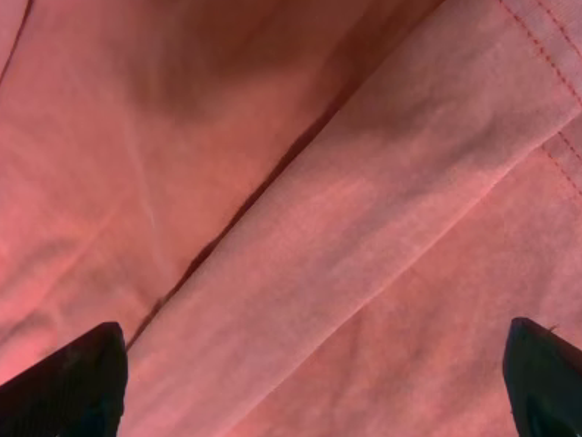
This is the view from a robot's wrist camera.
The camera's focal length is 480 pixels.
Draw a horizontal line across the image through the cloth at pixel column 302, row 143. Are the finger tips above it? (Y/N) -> N.
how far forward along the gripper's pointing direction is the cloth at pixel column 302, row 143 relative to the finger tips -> 3.1 in.
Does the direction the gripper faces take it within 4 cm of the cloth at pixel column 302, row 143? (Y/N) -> Y.
